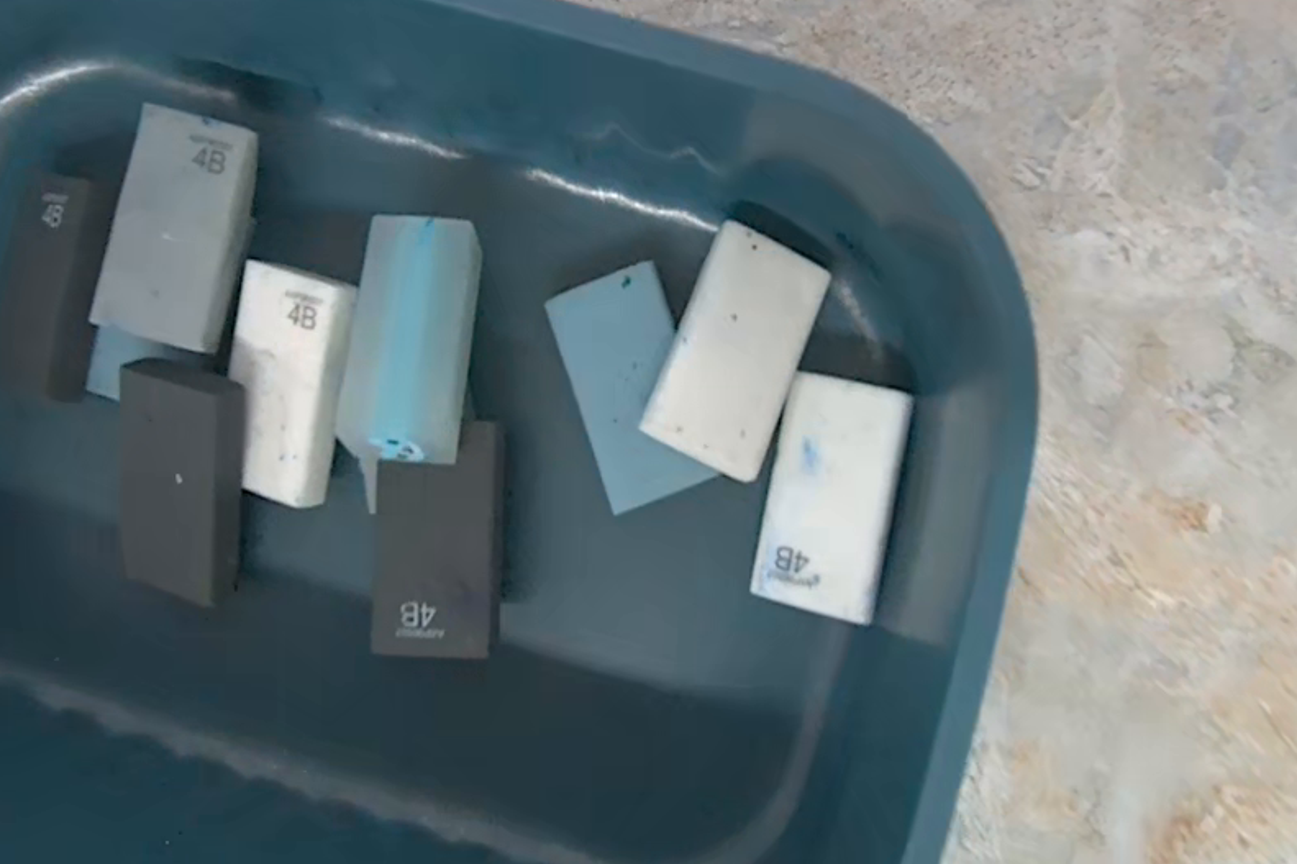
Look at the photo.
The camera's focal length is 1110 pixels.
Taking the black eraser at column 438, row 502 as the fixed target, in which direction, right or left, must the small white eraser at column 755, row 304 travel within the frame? left
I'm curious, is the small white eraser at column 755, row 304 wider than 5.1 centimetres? no
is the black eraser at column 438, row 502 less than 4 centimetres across yes
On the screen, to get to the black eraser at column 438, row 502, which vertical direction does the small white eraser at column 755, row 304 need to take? down
